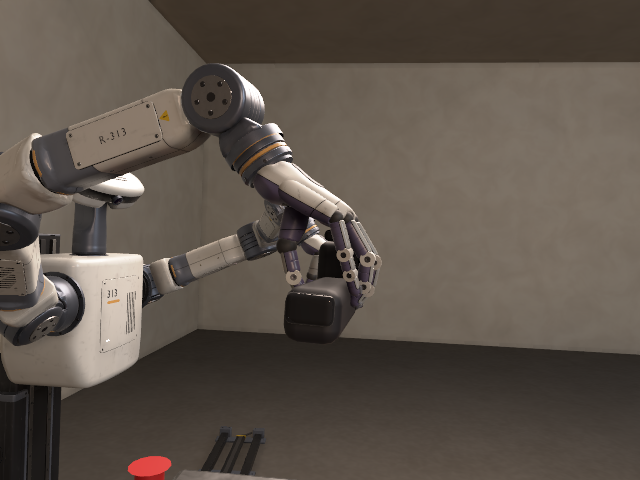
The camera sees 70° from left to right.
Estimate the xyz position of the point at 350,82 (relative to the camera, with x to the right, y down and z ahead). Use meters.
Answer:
(0.394, -2.036, 5.957)

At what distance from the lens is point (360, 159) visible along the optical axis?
594.5 centimetres

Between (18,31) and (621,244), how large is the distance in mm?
6347

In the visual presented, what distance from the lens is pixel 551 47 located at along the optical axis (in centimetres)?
527.0

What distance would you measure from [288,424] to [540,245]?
13.421 ft

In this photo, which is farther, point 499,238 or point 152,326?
point 499,238

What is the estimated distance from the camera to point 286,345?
542.1 centimetres

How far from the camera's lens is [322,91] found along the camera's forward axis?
5.995 meters

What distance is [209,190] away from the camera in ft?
20.190

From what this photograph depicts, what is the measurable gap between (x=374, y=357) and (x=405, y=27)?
11.668 ft

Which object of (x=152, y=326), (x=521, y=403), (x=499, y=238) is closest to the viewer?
(x=521, y=403)

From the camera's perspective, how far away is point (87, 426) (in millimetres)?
2995

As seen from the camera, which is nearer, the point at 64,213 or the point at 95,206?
the point at 95,206

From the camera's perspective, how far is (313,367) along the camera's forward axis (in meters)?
4.542

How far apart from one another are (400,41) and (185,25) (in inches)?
94.53

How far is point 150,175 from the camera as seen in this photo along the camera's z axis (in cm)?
470.2

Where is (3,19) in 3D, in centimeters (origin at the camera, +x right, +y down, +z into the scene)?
(-190.7, -132.8, 277.6)

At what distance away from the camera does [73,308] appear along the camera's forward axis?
881 millimetres

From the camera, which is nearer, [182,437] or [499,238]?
[182,437]

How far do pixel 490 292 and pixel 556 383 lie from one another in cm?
162.8

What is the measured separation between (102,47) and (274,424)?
10.729 feet

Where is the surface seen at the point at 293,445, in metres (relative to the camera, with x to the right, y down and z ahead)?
(-0.163, 1.261, 2.828)

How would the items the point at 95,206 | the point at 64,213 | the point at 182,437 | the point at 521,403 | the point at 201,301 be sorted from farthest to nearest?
1. the point at 201,301
2. the point at 521,403
3. the point at 64,213
4. the point at 182,437
5. the point at 95,206
